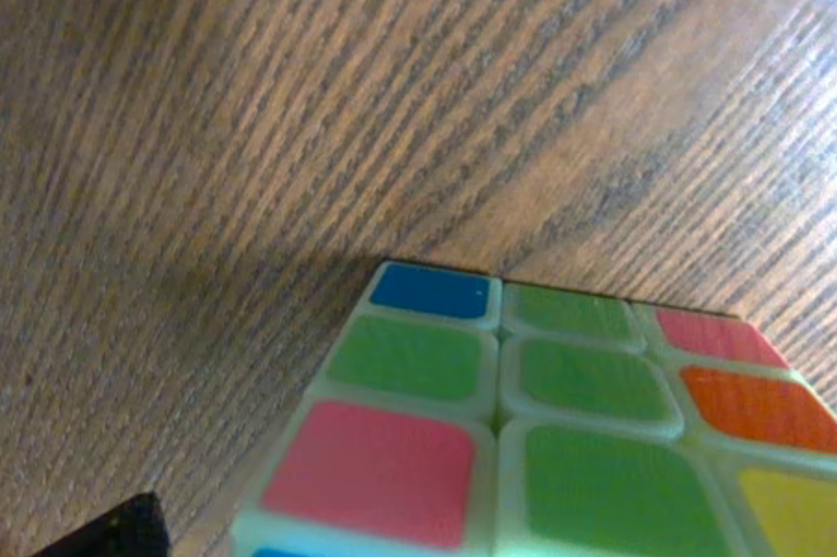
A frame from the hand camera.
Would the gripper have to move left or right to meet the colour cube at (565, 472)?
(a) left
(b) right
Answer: b
